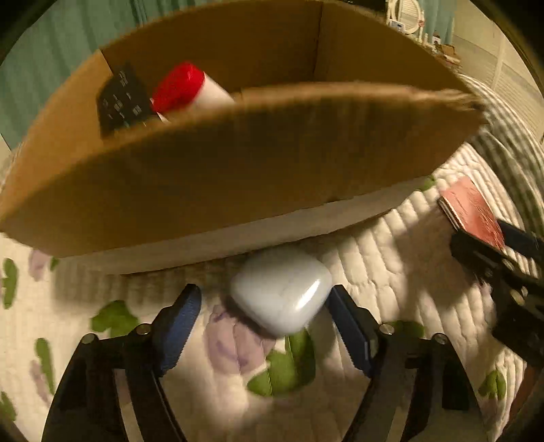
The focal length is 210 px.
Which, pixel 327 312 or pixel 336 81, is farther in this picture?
pixel 336 81

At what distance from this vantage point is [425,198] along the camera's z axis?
0.132m

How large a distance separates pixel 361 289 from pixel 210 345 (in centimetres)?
9.8

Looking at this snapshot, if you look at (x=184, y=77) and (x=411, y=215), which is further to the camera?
(x=411, y=215)

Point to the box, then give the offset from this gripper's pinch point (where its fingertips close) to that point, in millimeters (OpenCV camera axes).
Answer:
(238, 170), offset (-6, -49, -84)

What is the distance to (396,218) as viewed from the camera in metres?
0.137

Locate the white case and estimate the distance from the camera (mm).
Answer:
(282,289), 104 mm

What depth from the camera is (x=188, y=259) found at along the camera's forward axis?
10.3cm

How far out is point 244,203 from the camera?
61 millimetres

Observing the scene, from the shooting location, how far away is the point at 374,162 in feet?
0.180

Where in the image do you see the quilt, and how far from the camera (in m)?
(391, 238), 0.132 m

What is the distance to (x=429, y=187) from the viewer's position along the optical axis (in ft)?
0.435

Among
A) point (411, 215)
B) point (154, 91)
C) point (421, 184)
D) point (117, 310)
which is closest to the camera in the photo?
point (421, 184)

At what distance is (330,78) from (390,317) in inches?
8.48

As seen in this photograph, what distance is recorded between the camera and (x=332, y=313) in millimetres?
103

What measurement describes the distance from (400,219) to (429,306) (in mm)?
69

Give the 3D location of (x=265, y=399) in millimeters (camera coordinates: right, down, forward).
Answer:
(1, 91, 88)

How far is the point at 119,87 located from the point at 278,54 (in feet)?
0.507

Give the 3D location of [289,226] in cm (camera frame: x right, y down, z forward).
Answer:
(1.1, -0.3, 8.7)

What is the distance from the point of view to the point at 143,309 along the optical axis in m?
0.115
